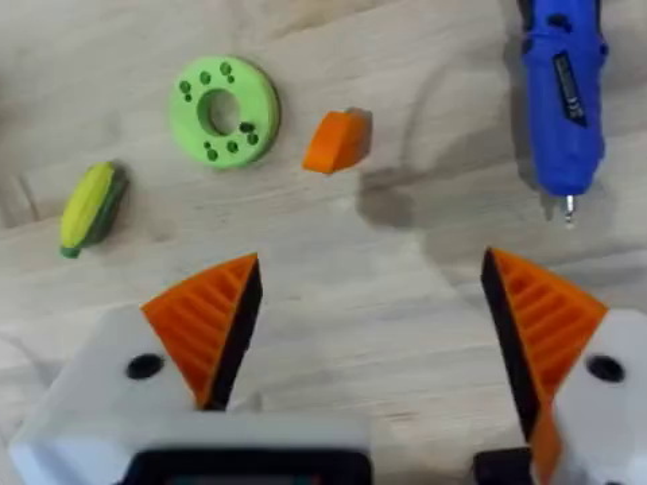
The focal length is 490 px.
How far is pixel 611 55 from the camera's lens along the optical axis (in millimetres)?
337

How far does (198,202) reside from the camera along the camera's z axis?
44.7 cm

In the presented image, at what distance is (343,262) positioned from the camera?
425 mm

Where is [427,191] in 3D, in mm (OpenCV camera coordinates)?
(84, -41, 392)

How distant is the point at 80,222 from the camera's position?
446mm

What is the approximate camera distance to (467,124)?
1.224 ft

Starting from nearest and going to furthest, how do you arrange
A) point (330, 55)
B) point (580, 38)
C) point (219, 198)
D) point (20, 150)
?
1. point (580, 38)
2. point (330, 55)
3. point (219, 198)
4. point (20, 150)

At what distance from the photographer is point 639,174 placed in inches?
13.75

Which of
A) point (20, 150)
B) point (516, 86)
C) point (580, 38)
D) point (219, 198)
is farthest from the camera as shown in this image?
point (20, 150)

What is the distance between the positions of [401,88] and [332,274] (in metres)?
0.165

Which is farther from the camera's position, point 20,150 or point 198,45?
point 20,150

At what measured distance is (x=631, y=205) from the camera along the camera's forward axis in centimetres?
35.5

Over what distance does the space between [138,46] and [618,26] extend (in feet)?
1.240

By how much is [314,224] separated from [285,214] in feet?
0.090

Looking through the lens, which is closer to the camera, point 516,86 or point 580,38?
point 580,38

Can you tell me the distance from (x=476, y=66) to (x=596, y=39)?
0.083 metres

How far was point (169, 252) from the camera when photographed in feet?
1.528

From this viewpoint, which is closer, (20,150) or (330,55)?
(330,55)

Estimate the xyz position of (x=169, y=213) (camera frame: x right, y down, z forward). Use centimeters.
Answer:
(-13.9, -2.6, 45.7)

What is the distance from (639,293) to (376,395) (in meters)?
0.234

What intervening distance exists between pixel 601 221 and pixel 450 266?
0.120 metres

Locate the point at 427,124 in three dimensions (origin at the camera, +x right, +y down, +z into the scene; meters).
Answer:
(0.082, -0.093, 0.381)

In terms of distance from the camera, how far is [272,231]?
0.434 m
